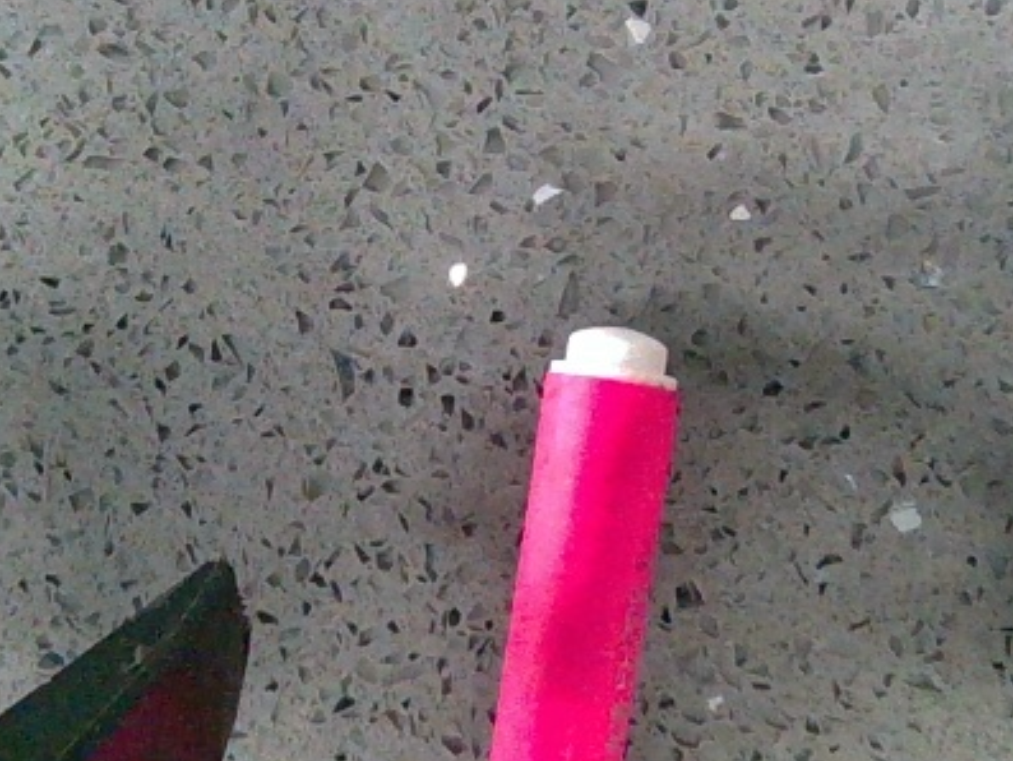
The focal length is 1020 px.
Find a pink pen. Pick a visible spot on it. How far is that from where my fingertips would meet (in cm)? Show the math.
Where the fingertips would meet: pixel (643, 598), depth ≈ 10.0 cm
Pink pen: pixel (606, 432), depth ≈ 11.1 cm
Forward = object depth - fingertip depth = 11.1 - 10.0 = 1.1 cm
Right of the fingertips ≈ -0.3 cm
Down from the fingertips ≈ -1.6 cm
Straight-line distance = sqrt(forward^2 + right^2 + down^2) = sqrt(1.1^2 + (-0.3)^2 + (-1.6)^2) = 2.0 cm
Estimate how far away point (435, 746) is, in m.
0.12
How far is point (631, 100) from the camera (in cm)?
12.7
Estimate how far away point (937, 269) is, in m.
0.12
